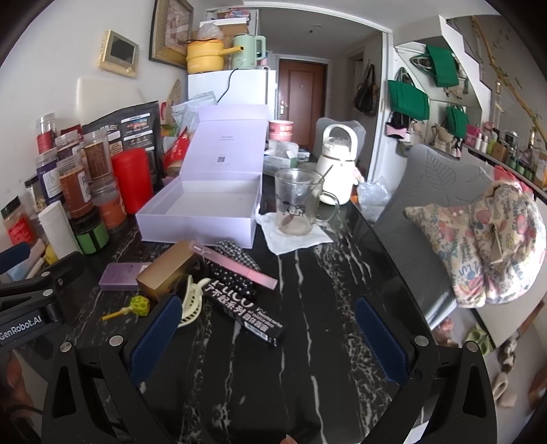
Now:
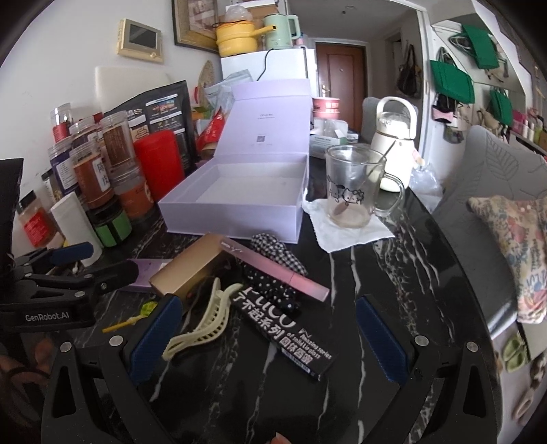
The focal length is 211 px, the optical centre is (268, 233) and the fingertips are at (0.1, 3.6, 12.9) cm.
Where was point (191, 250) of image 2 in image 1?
[168, 253]
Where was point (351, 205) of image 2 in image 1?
[295, 217]
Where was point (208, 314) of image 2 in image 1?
[186, 302]
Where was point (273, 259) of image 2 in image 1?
[233, 259]
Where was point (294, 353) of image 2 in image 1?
[254, 324]
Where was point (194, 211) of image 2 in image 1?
[165, 222]
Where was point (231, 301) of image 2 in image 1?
[203, 291]
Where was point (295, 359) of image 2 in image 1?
[255, 329]
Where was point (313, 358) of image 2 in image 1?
[269, 327]
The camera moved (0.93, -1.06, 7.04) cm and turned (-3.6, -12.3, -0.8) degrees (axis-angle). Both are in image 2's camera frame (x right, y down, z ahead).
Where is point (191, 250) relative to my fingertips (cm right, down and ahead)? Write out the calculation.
In image 1: (168, 253)
Lens distortion: too large to triangulate
Depth by eye: about 23.5 cm
Right of the camera: about -9.1 cm
Down from the camera: about 2.0 cm
From the fingertips = (right, down, depth) - fingertips = (-9.1, 2.0, 23.5) - (0.1, 3.6, 12.9) = (-9.2, -1.6, 10.6) cm
Between the fingers? no
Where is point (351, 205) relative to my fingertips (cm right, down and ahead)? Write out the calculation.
In image 1: (295, 217)
Lens distortion: small
With the camera's turn undone = (295, 217) rotated by (3.6, 12.3, 0.8) degrees = (344, 203)
Disparity in x = 344 - 351 = -7 px, too small to triangulate
Depth by eye: about 26.8 cm
Right of the camera: about 11.1 cm
Down from the camera: about -3.8 cm
From the fingertips = (right, down, depth) - fingertips = (11.1, -3.8, 26.8) - (0.1, 3.6, 12.9) = (11.0, -7.4, 13.9) cm
Between the fingers? no
